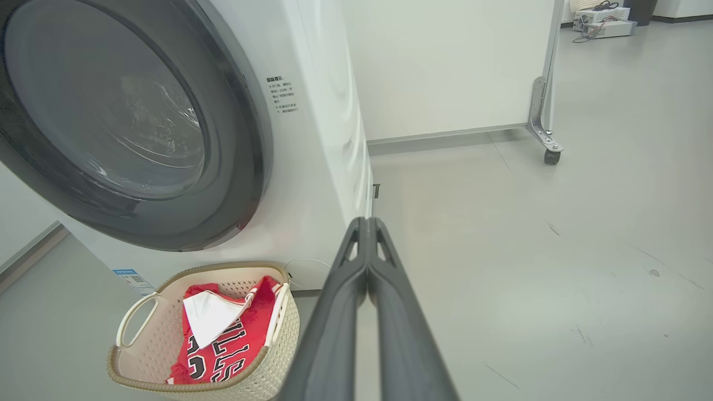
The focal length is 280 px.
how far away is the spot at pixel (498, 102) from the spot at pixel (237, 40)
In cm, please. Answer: 88.8cm
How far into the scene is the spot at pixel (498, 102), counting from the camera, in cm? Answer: 92.4cm
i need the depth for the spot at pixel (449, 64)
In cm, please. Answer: 86.5cm
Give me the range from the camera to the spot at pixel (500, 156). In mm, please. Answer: 946mm
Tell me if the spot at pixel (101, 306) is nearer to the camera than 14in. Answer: no
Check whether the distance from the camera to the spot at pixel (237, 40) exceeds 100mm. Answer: yes
